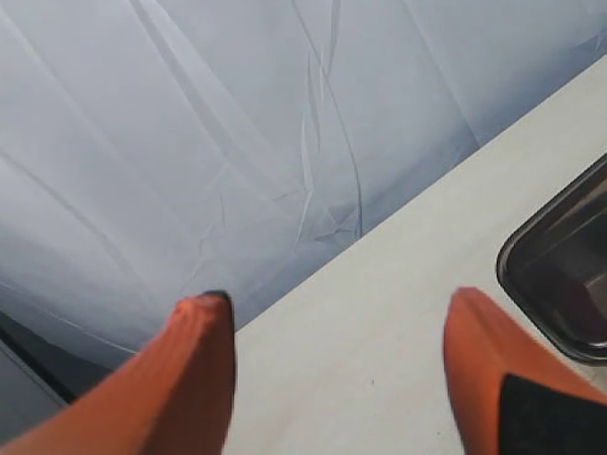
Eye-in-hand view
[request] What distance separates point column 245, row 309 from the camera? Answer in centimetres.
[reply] 85.2
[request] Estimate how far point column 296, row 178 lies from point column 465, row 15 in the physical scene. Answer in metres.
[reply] 0.326
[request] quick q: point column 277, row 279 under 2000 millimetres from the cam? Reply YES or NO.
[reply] YES
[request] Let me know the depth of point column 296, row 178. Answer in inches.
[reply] 32.3
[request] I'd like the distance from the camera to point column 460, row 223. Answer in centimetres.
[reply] 70.5
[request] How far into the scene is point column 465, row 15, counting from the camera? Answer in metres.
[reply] 0.808
